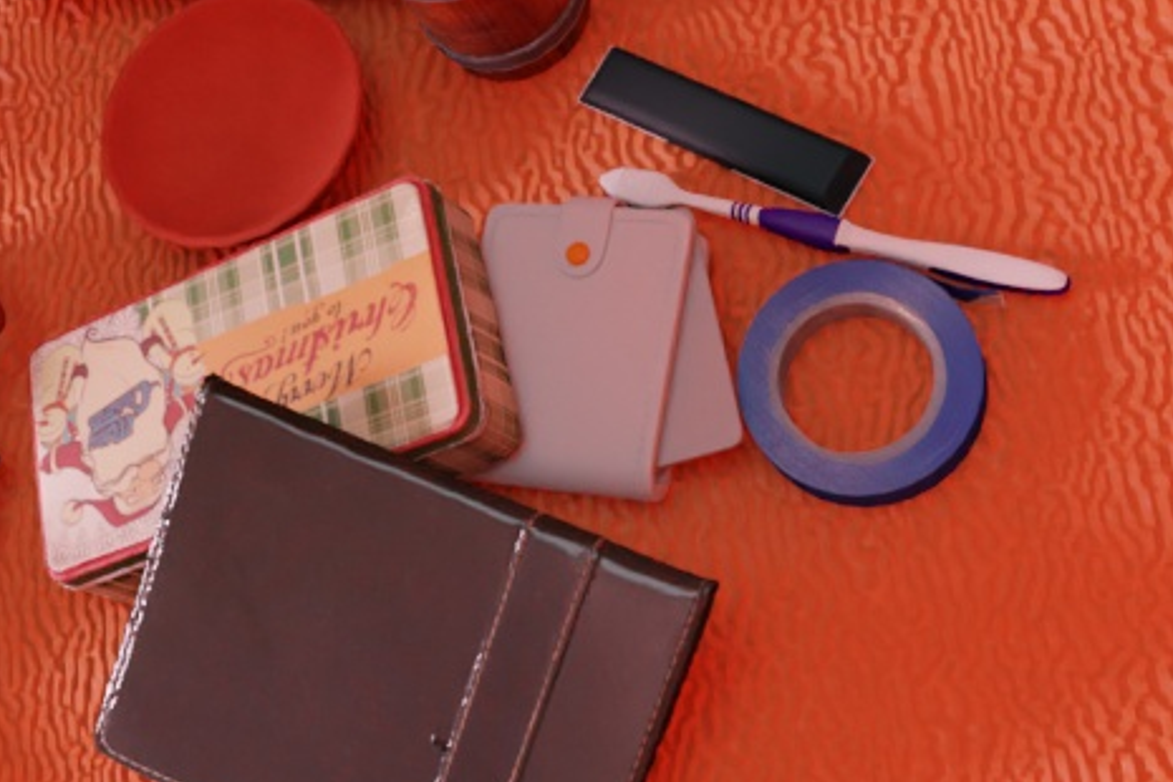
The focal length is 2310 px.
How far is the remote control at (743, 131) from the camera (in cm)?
93.1
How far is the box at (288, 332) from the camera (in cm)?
93.4
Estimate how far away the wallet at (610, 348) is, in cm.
90.4
